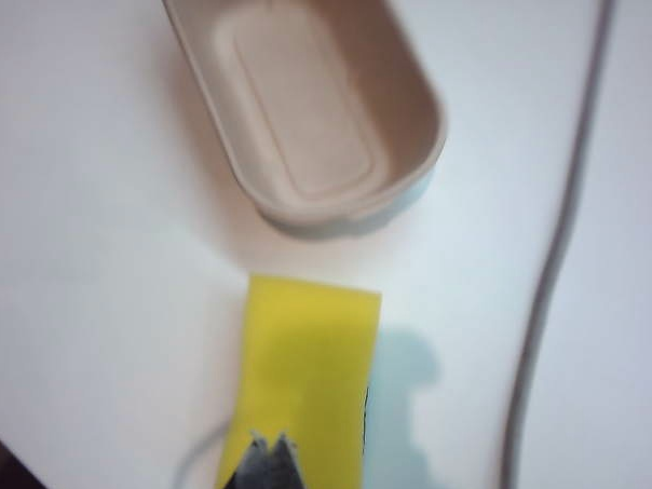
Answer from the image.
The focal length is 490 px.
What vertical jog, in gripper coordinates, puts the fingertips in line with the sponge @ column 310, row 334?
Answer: Down by 0.079 meters.
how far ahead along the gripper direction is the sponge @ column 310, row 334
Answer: 0.127 meters.
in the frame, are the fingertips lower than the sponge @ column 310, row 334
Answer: Yep.
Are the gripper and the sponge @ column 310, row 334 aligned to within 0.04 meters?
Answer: Nope.
